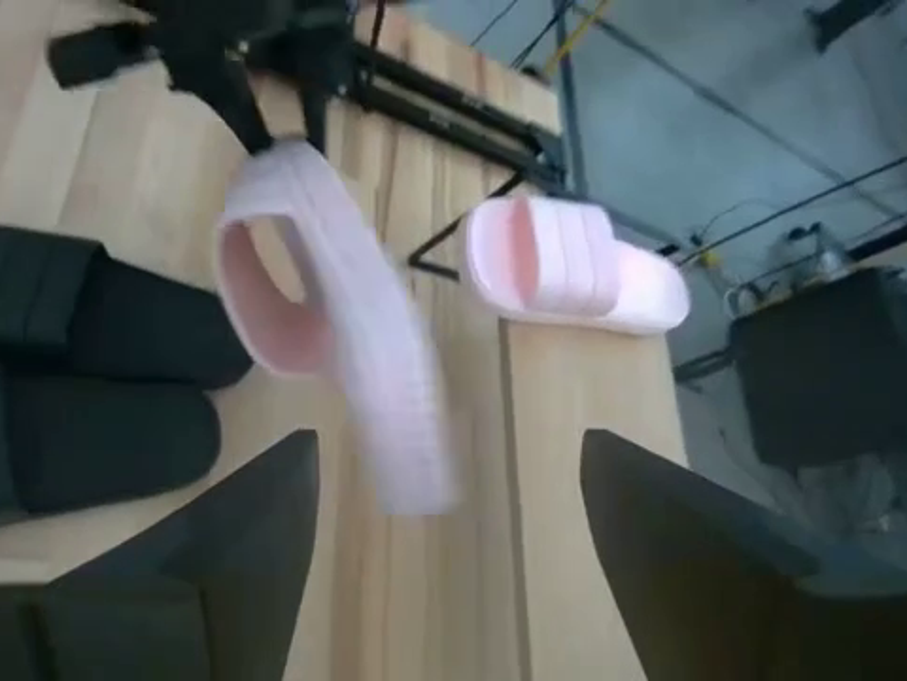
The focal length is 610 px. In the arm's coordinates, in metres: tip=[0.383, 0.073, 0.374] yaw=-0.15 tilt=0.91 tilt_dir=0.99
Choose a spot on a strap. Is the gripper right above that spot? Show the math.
Strap: pixel (261, 169)
Spot straight below the gripper: (152, 579)
Error right in the image ≈ -0.011 m, ignoring height (the point only appears right of the landing spot because of the viewpoint)
Error up in the image ≈ 0.171 m
Image right, in the arm's axes = (cos(yaw), sin(yaw)) = (cos(-0.15), sin(-0.15)) = (0.989, -0.149)
Image up, in the arm's axes = (-sin(yaw), cos(yaw)) = (0.149, 0.989)
Move = error right × image right + error up × image up = -0.011 × (0.989, -0.149) + 0.171 × (0.149, 0.989) = (0.015, 0.171) m
Goal = tip + move = (0.383, 0.073) + (0.015, 0.171) = (0.398, 0.244) m
Distance to move = √(0.015² + 0.171²) = 0.172 m
Lined up (within 0.02 m)? 0.172 ≥ 0.02, so no
